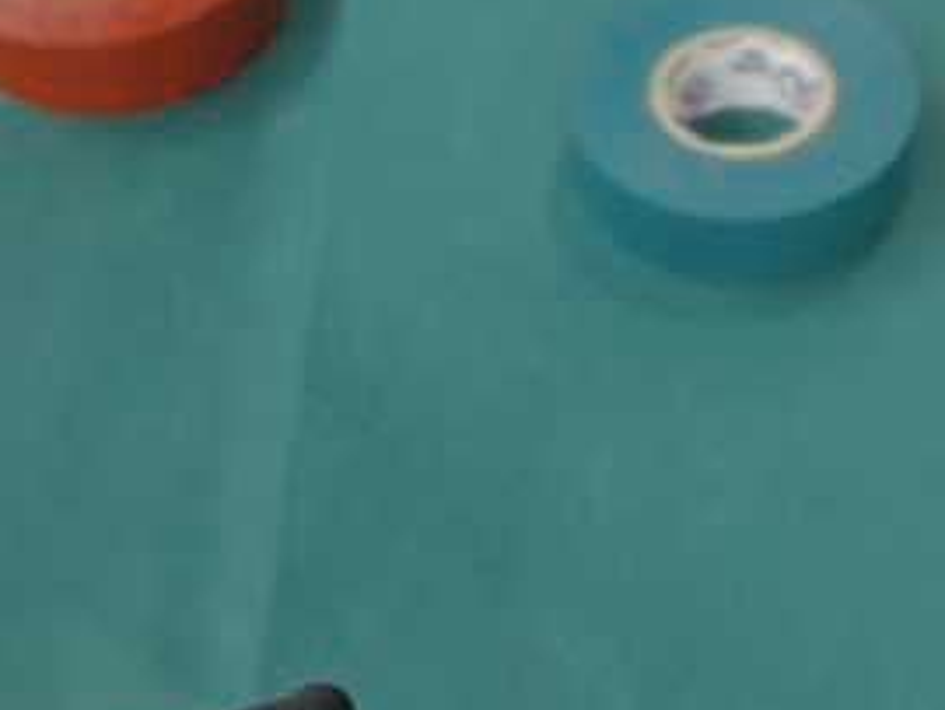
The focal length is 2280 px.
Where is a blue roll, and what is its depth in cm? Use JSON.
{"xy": [747, 113], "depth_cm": 47.4}
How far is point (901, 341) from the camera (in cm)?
44.1
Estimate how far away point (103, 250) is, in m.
0.455
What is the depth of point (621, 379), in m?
0.436
